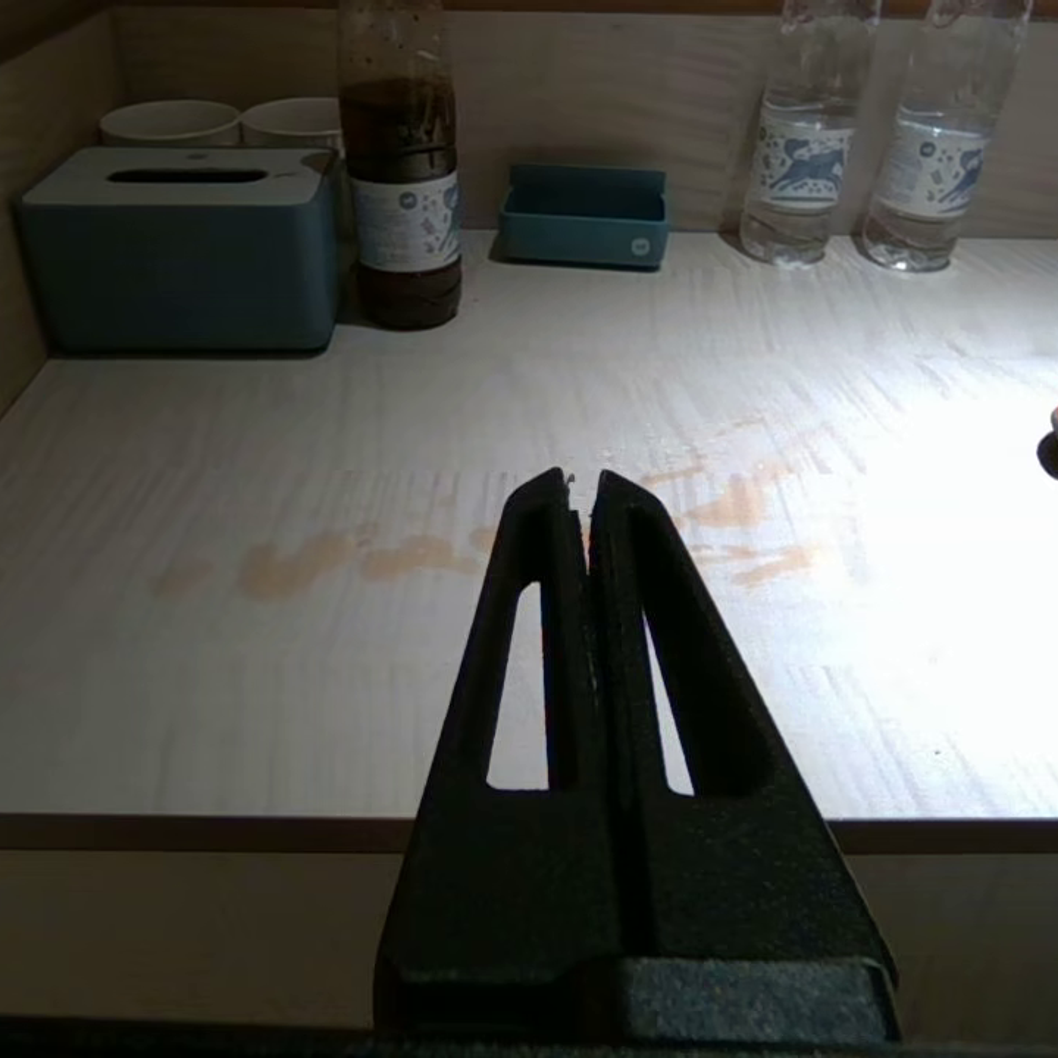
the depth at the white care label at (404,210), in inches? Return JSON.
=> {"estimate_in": 21.1}
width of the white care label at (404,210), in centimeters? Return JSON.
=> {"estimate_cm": 5.7}
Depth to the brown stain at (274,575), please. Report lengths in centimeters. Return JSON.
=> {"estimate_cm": 40.8}
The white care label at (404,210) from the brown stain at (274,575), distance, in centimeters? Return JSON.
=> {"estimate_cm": 24.0}
